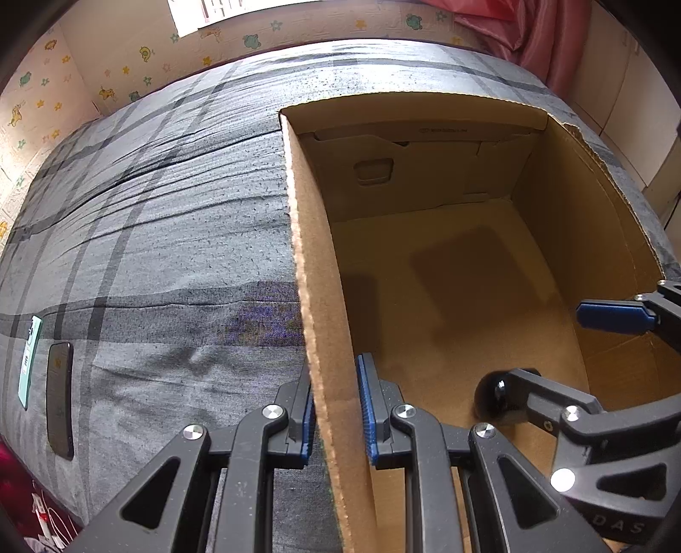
Query: distance the spot at pixel (455, 135) and the grey plaid bedcover at (149, 238)
(Unit: millimetres) Format: JSON
Result: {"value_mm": 332}
Query: Where along the depth axis is the grey plaid bedcover at (149, 238), counting from the camera, in millimetres? Format: JSON
Result: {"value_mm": 254}
Query: please estimate depth for the spot at pixel (228, 387)
(Unit: millimetres) Format: JSON
Result: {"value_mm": 175}
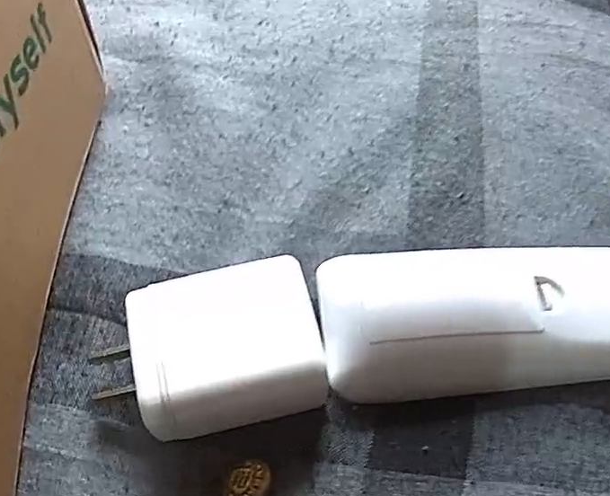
Query: distance the spot at pixel (295, 4) and the spot at pixel (391, 325)
(Unit: millimetres) Format: JSON
Result: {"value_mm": 203}
Query: Where along the depth axis is the spot at pixel (397, 493), counting from the camera, in millimetres? Format: JSON
Result: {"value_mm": 136}
Query: please estimate depth for the spot at pixel (391, 325)
(Unit: millimetres) Format: JSON
Result: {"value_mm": 151}
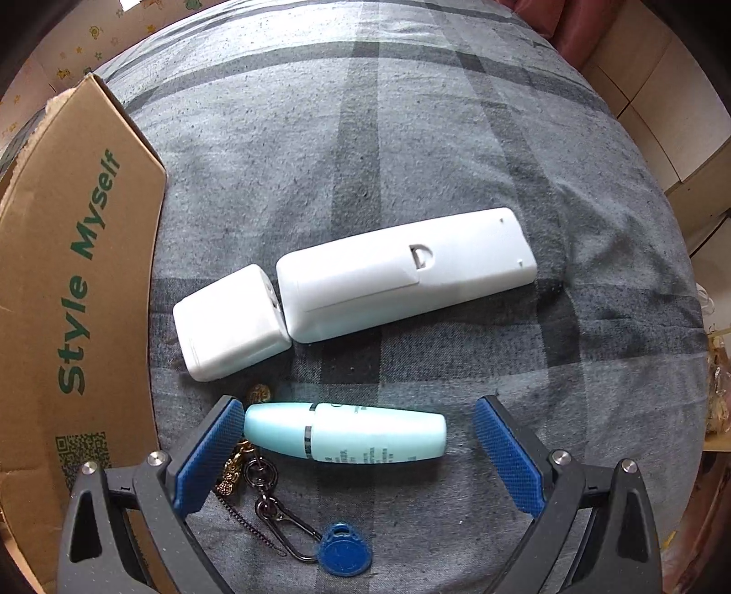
Query: distance the keychain at (292, 517) and the white charger block at (230, 322)
(Unit: millimetres) Format: JSON
Result: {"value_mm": 102}
Query: Where along the depth axis is the white remote at (401, 274), counting from the camera, in millimetres? Format: JSON
Result: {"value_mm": 125}
Query: please estimate depth for the spot at pixel (267, 495)
(Unit: millimetres) Format: JSON
Result: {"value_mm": 117}
